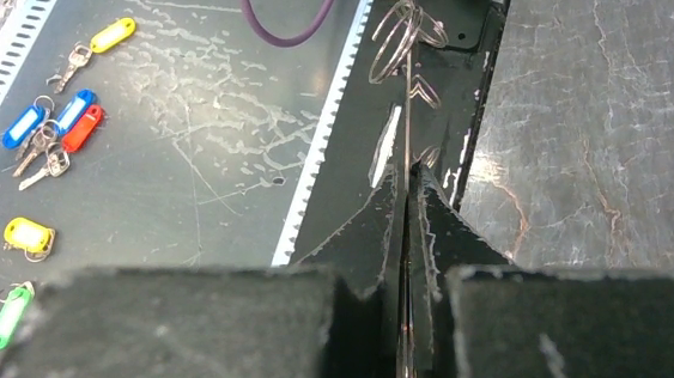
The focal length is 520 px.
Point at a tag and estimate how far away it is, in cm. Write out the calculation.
Pixel: (119, 31)
Edges: (91, 49), (133, 22)
Size in pixels = sqrt((133 - 91)**2 + (49 - 22)**2) = 50 px
Real size ~ 4.9 cm
Distance from the camera = focal length * real size / size in pixels = 520 * 4.9 / 50 = 51.0 cm
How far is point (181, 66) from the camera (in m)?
0.48
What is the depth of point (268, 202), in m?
0.42
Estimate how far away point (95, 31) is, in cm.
51.8
